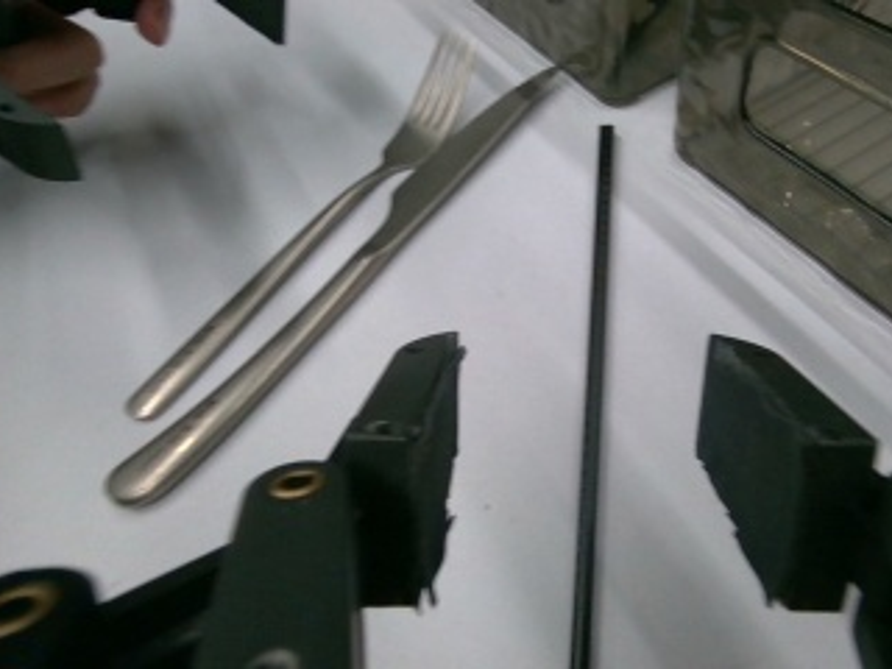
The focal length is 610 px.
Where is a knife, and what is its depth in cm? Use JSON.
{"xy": [171, 455], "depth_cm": 18.7}
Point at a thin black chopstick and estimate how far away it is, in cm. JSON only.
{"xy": [592, 422], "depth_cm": 17.5}
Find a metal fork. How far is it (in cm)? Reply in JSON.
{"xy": [427, 121], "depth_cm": 26.2}
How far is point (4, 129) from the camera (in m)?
0.155
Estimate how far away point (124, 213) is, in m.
0.262
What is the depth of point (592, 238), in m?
0.216
